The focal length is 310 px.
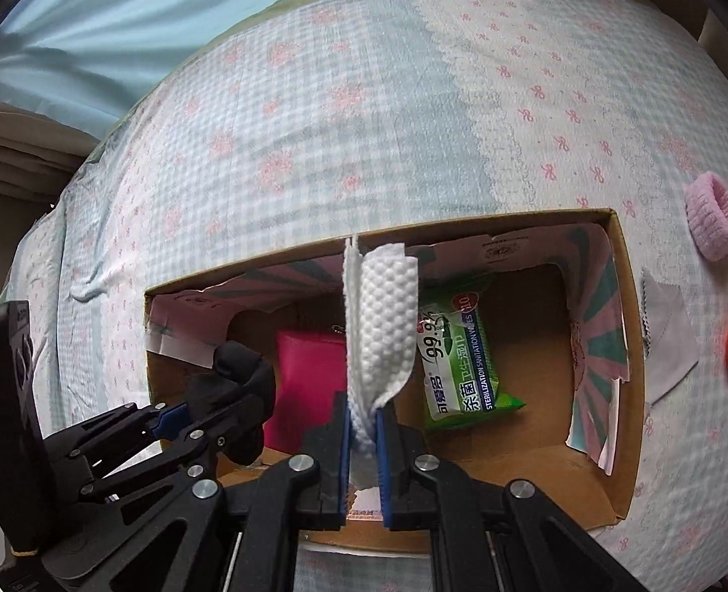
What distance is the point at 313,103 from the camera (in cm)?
28.8

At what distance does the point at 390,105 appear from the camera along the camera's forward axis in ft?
0.85

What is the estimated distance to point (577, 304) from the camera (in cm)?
17.0

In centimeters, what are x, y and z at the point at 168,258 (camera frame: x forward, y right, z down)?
(33.5, -24.6, -5.3)

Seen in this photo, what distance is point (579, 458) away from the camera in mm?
149

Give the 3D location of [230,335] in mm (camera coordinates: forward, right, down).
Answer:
(277, -129, 36)

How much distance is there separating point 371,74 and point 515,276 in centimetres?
25.4

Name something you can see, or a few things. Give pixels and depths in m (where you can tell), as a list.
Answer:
- green wipes pack (460, 363): 0.181 m
- folded white dimpled cloth (382, 327): 0.109 m
- checked bedspread (359, 130): 0.266 m
- grey cloth square (668, 332)
- sock (238, 378): 0.158 m
- pink pouch (309, 378): 0.204 m

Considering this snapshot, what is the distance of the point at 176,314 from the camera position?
0.723 ft

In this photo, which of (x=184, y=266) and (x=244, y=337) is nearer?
(x=244, y=337)

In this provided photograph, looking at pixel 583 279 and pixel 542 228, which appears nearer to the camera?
pixel 542 228

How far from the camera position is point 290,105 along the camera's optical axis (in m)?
0.30

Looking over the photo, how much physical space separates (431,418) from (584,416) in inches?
4.29

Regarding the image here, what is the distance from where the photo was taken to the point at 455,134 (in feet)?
0.78

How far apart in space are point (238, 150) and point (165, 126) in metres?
0.24

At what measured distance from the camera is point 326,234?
0.27 metres

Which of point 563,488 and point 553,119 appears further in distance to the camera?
point 553,119

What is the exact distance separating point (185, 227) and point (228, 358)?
0.828 feet
